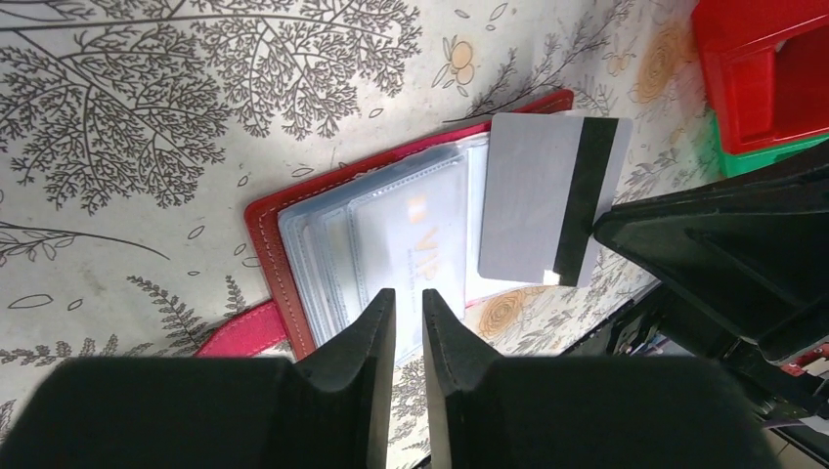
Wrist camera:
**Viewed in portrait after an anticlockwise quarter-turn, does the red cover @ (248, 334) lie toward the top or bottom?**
bottom

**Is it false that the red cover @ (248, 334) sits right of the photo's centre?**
yes

